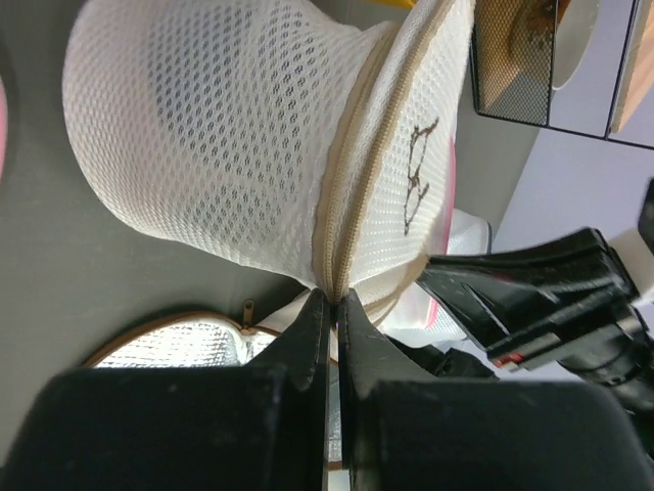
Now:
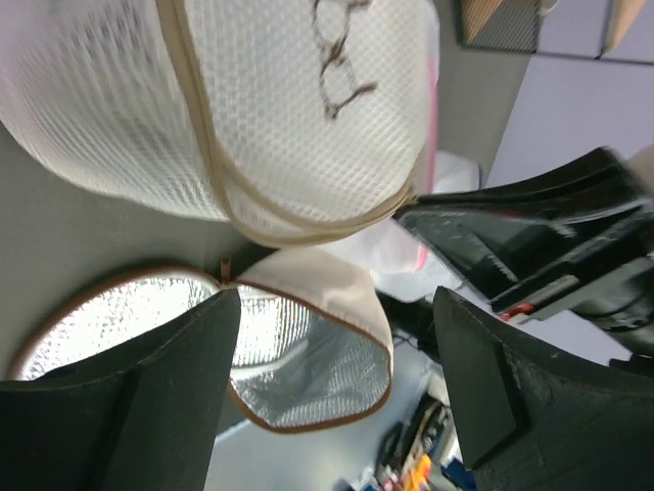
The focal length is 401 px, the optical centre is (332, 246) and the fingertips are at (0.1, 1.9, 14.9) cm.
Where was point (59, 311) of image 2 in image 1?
[100, 353]
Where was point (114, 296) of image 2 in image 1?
[149, 339]
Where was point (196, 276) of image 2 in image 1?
[222, 322]
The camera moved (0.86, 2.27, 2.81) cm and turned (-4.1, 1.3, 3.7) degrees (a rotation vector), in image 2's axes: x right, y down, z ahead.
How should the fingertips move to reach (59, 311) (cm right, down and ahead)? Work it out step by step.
Same point in image 1: (100, 353)
Lens distortion: small
With the camera's turn undone = (100, 353) rotated by (4.1, -1.3, -3.7) degrees = (98, 339)
Parallax in x = 98 − 59 = 39 px
Pixels from centre = 98 − 332 = -234 px
Depth = (focal length × move right − pixels from centre × move ahead) / parallax = (401 × 0.86 − (-234) × 2.81) / 39 = (344.86 − (-657.54)) / 39 = 1002.4 / 39 = 25.7 cm
Right of the camera ≈ -17.8 cm
Down from the camera ≈ 4.2 cm
From the fingertips = (right, down, depth) − fingertips = (-17.8, 4.2, 25.7) − (0.1, 1.9, 14.9) = (-17.9, 2.3, 10.8) cm
Would closing now pinch that exact spot? no
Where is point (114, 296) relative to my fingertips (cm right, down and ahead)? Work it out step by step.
Same point in image 1: (149, 339)
Lens distortion: small
With the camera's turn undone = (149, 339) rotated by (4.1, -1.3, -3.7) degrees = (146, 322)
Parallax in x = 146 − 114 = 32 px
Pixels from centre = 146 − 332 = -186 px
Depth = (focal length × move right − pixels from centre × move ahead) / parallax = (401 × 0.86 − (-186) × 2.81) / 32 = (344.86 − (-522.66)) / 32 = 867.52 / 32 = 27.1 cm
Right of the camera ≈ -14.9 cm
Down from the camera ≈ 3.4 cm
From the fingertips = (right, down, depth) − fingertips = (-14.9, 3.4, 27.1) − (0.1, 1.9, 14.9) = (-15.0, 1.5, 12.2) cm
Would closing now pinch that exact spot? no
